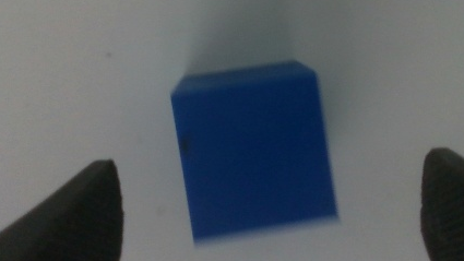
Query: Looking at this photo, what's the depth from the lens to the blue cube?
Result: 17.2 cm.
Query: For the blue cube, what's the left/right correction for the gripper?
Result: Left by 0.7 cm.
